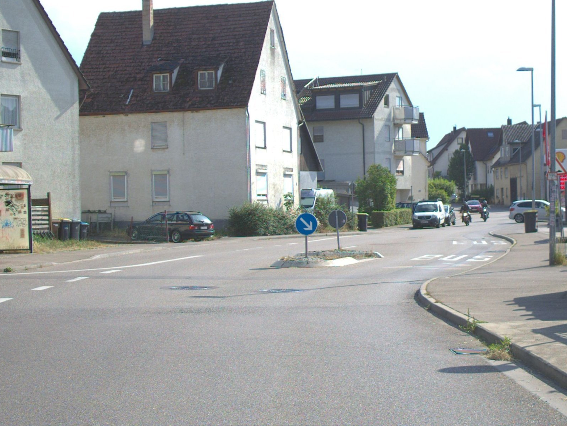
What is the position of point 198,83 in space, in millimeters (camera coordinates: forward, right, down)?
(64431, -4514, -6807)

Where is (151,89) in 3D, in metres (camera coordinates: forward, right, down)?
(65.01, -7.07, -6.56)

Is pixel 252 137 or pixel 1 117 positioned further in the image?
pixel 252 137

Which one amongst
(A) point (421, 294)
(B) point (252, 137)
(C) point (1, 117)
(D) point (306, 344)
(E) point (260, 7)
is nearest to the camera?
(D) point (306, 344)

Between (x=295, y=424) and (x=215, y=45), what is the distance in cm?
5917

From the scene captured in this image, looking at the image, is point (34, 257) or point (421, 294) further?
point (34, 257)

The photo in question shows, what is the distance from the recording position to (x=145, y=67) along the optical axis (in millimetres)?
66376

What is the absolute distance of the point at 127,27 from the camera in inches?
2715

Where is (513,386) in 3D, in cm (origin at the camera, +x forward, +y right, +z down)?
(992, 188, 140)

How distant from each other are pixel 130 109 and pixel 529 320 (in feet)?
171

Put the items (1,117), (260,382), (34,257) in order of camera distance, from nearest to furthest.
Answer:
(260,382)
(34,257)
(1,117)

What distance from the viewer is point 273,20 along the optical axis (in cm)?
6645

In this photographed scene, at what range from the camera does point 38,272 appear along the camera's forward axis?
27.4 meters

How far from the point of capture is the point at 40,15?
163 feet

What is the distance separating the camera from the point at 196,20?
223 feet

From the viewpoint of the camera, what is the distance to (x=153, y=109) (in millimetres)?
64589

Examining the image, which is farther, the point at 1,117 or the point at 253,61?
the point at 253,61

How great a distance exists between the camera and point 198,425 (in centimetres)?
812

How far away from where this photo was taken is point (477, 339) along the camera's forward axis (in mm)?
13380

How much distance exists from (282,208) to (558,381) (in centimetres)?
5155

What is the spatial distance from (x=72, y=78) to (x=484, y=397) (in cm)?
4355

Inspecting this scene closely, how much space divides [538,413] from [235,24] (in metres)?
59.7

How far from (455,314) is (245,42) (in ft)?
166
